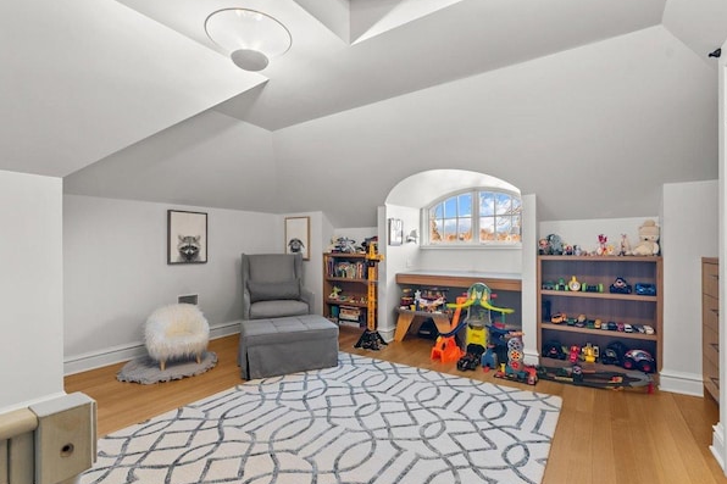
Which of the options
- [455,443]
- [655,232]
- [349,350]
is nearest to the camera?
[455,443]

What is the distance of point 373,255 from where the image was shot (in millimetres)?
4248

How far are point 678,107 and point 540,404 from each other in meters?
2.27

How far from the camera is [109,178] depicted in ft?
11.4

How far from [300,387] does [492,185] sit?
3.14 meters

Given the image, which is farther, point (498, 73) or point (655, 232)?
point (655, 232)

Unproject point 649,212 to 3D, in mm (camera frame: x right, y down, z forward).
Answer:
(2573, -264, 3156)

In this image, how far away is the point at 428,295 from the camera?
440 centimetres

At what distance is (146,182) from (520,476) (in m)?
4.02

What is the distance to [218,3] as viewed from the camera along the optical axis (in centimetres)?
186

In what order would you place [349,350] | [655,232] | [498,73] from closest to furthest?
[498,73] < [655,232] < [349,350]

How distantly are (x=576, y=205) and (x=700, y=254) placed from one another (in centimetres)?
98

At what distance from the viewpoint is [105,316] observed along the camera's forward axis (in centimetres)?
363

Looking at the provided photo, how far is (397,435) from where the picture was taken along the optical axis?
220 cm

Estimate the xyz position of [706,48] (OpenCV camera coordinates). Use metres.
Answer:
(1.92, -1.09, 1.96)

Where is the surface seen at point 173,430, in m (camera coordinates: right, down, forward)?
(-1.19, 1.19, 2.28)

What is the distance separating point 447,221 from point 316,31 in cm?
317

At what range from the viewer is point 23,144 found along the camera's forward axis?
7.58 feet

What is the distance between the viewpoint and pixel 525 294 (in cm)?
346

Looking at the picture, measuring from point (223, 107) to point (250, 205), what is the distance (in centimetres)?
177

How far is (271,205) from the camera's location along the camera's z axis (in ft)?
16.8

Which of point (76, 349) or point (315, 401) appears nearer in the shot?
point (315, 401)

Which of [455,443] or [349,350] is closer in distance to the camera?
[455,443]
